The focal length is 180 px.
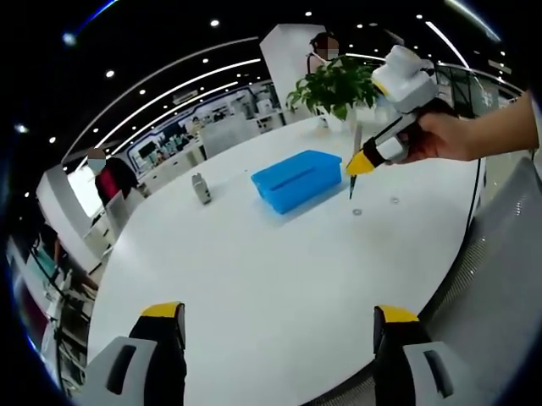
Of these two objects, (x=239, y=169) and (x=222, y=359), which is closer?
(x=222, y=359)

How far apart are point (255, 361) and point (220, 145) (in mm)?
1676

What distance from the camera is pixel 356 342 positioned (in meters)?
0.137

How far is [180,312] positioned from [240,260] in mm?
193

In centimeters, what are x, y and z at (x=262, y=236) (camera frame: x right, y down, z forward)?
(-3.1, 3.0, 30.6)

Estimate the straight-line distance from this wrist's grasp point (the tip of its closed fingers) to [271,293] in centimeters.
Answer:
10.9

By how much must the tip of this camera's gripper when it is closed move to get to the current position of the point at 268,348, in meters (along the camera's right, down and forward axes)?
(-0.017, 0.084, 0.043)

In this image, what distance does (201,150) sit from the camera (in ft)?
8.670

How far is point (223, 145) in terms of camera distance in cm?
151.2

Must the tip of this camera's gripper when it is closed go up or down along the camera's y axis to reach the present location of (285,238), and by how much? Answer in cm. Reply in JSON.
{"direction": "up", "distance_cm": 2.8}

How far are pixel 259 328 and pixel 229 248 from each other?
0.164 metres

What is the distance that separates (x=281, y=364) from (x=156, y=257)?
1.262 ft

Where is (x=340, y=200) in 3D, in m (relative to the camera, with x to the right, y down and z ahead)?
(0.110, -0.035, 0.319)

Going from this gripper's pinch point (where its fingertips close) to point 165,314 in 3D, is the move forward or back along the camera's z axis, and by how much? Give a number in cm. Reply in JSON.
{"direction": "back", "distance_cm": 4.0}

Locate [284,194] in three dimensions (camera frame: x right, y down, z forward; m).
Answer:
(0.008, -0.044, 0.313)

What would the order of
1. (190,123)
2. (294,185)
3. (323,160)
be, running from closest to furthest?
1. (294,185)
2. (323,160)
3. (190,123)

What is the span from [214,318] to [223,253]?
124 mm

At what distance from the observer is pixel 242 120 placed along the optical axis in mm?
1595

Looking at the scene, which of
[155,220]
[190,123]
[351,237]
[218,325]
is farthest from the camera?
[190,123]

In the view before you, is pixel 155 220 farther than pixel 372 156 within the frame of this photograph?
Yes

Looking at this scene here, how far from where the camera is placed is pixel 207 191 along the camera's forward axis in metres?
0.480

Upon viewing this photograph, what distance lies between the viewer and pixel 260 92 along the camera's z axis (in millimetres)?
4132

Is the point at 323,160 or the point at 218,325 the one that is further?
the point at 323,160

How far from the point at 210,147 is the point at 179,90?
13.461 feet

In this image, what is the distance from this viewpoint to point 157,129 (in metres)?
3.712

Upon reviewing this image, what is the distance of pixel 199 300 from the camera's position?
9.21 inches

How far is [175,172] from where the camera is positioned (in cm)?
227.3
